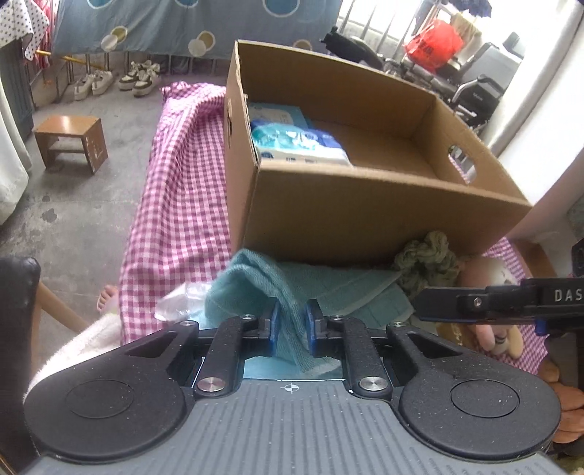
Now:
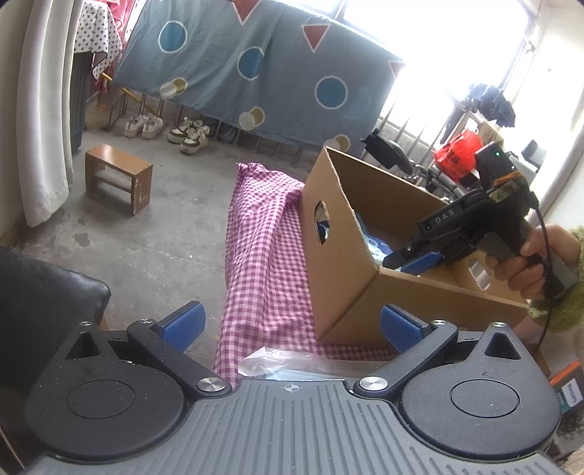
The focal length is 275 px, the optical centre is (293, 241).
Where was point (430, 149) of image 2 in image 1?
[401, 44]
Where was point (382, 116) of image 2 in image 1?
[342, 15]
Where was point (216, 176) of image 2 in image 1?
hidden
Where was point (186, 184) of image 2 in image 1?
[142, 126]
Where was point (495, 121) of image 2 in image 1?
[467, 11]
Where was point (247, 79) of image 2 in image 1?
[188, 7]
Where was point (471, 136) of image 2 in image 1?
[442, 25]
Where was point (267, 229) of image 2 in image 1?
[167, 148]
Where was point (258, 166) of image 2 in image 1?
[179, 85]
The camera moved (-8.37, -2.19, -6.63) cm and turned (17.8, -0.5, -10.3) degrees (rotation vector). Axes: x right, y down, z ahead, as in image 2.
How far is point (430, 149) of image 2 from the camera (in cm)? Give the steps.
Match in image 1: (401, 44)
Lens distortion: too large to triangulate
Estimated depth ≈ 180.2 cm
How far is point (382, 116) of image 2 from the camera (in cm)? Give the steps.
Match in image 1: (342, 15)
Lens distortion: too large to triangulate
Estimated depth ≈ 166.6 cm
